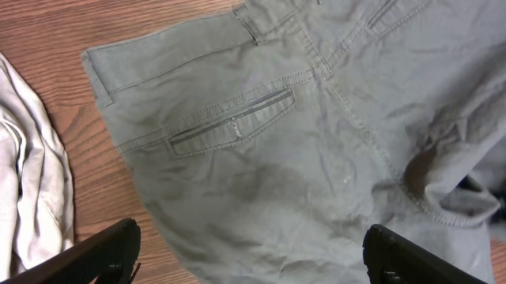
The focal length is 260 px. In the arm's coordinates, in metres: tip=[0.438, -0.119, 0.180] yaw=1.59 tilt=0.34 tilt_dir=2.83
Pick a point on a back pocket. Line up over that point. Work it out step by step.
Back pocket: pixel (231, 130)
Going straight down, the gripper lands at: (233, 151)
Error right in the picture ≈ -0.003 m
Error up in the picture ≈ 0.023 m
Picture right, in the arm's axes = (cos(yaw), sin(yaw)) = (cos(1.59), sin(1.59)) = (-0.019, 1.000)
Picture up, in the arm's axes = (-sin(yaw), cos(yaw)) = (-1.000, -0.019)
Move = error right * picture right + error up * picture up = -0.003 * (-0.019, 1.000) + 0.023 * (-1.000, -0.019) = (-0.023, -0.003) m
Goal = tip + move = (0.438, -0.119) + (-0.023, -0.003) = (0.415, -0.122) m
Length of the move = sqrt((-0.023)^2 + (-0.003)^2) = 0.023 m
Lined up before moving (within 0.02 m)? 0.023 >= 0.02, so no
